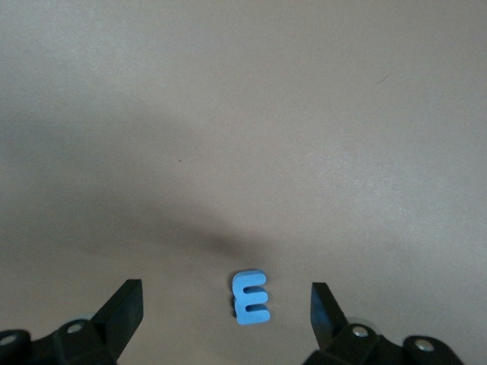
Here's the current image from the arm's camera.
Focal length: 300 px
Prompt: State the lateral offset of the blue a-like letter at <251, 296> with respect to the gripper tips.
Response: 14 millimeters right

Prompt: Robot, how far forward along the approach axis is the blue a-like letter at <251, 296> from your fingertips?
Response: 41 millimeters

